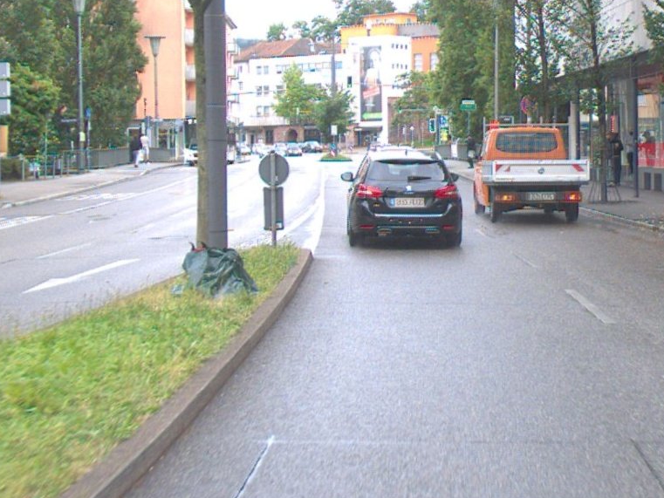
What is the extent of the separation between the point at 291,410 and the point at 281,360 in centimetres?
196

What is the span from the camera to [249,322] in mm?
11663

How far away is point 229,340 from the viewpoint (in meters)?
10.5

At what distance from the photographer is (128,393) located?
26.5ft

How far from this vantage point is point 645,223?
1068 inches

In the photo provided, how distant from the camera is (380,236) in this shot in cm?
2177

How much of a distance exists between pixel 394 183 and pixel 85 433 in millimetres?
14032

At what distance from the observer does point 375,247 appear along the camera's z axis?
21.1 m

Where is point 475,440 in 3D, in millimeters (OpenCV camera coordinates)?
(757, 968, 7512)

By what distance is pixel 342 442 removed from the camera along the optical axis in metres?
7.49

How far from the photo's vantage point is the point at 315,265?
1866 cm

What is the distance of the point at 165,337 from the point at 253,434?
2307mm

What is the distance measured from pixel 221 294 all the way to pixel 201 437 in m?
5.50

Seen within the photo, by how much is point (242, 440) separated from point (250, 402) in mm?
1006

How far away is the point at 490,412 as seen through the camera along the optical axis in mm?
8347

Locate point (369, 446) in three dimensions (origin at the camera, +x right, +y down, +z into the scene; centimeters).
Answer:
(20, 98, 748)

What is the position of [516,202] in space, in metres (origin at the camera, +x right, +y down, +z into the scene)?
(3.72, -0.88, 28.21)
